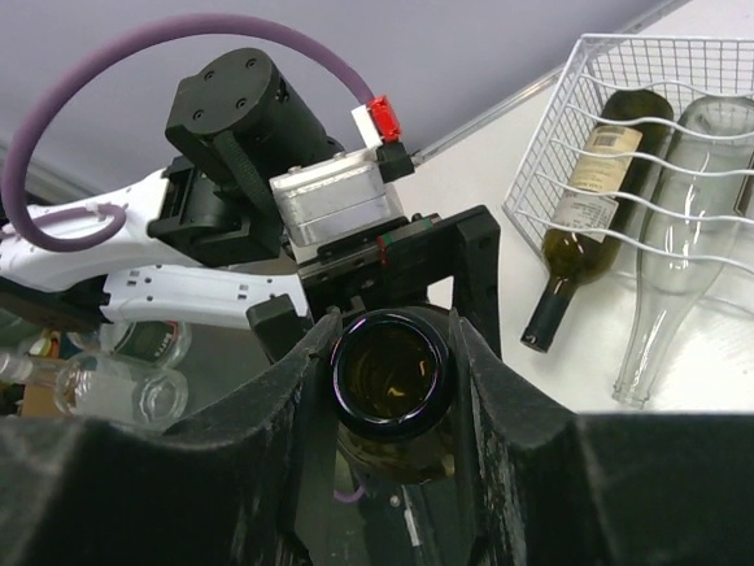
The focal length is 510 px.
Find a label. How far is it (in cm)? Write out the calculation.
Position in the image: (151, 339)
Opposite edges: (123, 340), (173, 343)
Span in pixels = √((173 - 123)² + (343 - 340)²) = 50 px
Physical span ≈ 7.3 cm
Distance = focal length · physical span / span in pixels = 510 · 7.3 / 50 = 74.5 cm
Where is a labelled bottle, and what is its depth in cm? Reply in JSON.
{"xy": [120, 390], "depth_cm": 76.3}
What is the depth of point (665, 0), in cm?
68.5
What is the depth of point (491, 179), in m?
0.678
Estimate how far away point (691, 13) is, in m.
0.632
